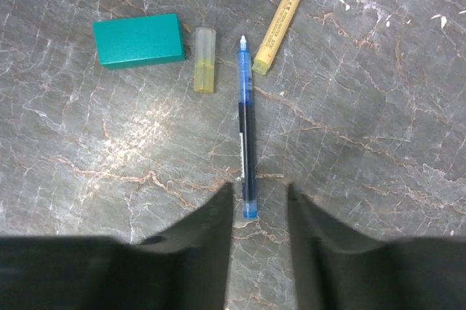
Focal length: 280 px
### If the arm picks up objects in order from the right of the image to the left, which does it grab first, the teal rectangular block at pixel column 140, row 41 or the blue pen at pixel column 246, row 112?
the blue pen

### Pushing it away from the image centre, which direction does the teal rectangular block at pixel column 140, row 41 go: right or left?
left

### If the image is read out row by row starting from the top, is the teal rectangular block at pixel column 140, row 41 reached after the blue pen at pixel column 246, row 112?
no

